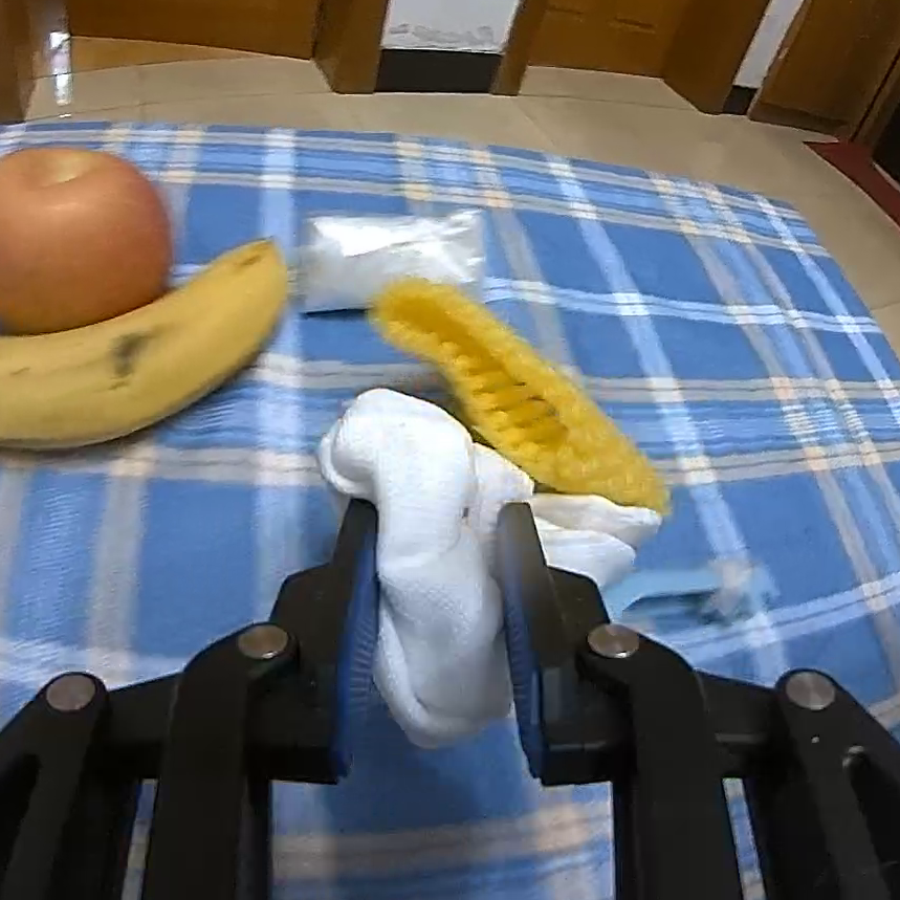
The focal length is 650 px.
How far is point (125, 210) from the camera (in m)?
0.18
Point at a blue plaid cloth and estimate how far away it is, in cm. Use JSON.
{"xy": [609, 269], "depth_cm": 29.1}
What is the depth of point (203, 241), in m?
0.25
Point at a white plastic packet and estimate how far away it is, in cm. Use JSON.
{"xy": [352, 255], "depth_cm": 22.0}
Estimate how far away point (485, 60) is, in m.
1.60
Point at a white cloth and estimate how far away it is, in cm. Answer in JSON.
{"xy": [440, 491], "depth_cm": 10.7}
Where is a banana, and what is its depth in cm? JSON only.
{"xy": [96, 382], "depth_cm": 15.9}
